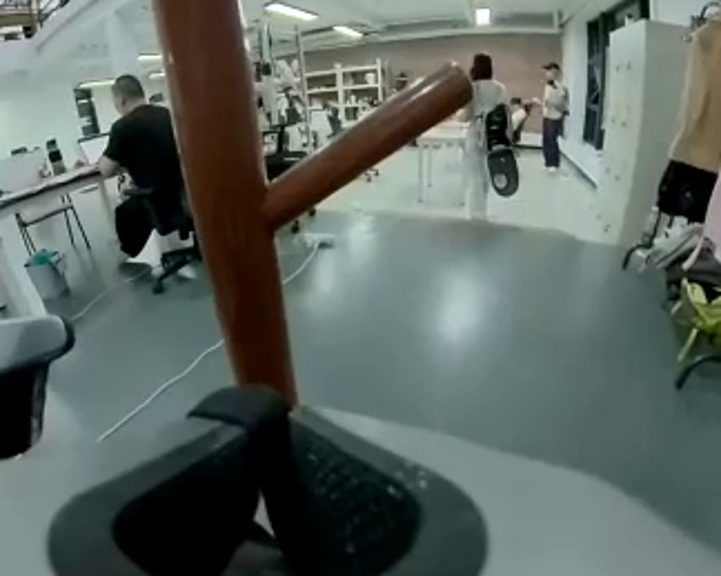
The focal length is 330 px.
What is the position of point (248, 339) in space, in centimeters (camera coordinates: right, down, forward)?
(-5.2, 2.5, 15.3)

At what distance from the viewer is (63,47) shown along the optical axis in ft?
10.291

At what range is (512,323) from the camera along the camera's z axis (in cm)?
180.2

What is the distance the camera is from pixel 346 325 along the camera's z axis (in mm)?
1758

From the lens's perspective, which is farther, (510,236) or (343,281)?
(510,236)

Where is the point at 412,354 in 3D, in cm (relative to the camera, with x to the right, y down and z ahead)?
(24.5, 30.8, 160.2)

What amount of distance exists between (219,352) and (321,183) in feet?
5.025

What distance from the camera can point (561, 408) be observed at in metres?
1.305

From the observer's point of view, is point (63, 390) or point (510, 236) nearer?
point (63, 390)

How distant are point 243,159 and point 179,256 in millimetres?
2226

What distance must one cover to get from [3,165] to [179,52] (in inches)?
94.35

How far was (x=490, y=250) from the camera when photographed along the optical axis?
262.7 centimetres

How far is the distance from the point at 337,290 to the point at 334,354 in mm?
568

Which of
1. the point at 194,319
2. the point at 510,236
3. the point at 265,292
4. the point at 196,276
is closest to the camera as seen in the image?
the point at 265,292

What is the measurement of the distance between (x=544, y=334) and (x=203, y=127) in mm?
1894

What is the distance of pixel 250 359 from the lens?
16.0cm

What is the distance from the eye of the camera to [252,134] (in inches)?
4.40

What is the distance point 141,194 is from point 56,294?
3.944ft

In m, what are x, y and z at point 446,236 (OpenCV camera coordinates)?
(0.719, -0.415, 2.847)

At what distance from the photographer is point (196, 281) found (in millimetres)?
2054

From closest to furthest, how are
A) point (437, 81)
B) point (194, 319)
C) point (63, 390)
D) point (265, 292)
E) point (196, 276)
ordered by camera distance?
point (437, 81), point (265, 292), point (63, 390), point (194, 319), point (196, 276)

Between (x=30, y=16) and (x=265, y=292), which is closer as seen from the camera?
(x=265, y=292)

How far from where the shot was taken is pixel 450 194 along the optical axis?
4486 mm
